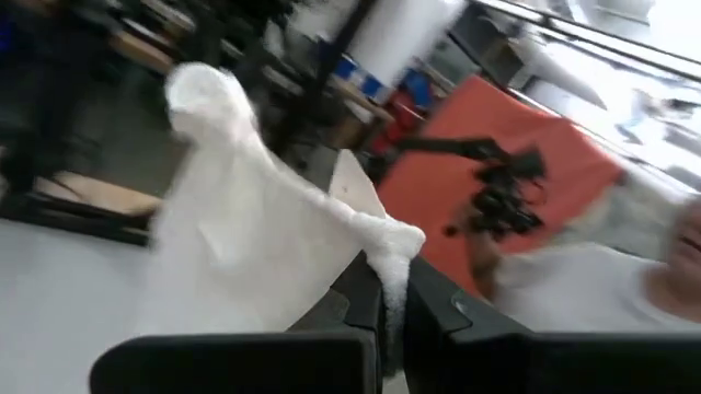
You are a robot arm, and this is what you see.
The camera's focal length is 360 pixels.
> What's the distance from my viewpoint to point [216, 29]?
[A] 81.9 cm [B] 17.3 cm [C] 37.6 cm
[C]
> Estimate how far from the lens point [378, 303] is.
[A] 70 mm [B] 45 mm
[A]
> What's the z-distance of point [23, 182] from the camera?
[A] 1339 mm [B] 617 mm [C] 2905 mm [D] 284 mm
[B]
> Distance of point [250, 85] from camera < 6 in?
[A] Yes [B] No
[B]
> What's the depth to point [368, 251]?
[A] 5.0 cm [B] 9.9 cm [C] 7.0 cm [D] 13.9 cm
[B]
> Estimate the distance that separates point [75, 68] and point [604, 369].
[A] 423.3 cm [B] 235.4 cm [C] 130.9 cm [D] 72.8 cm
[D]
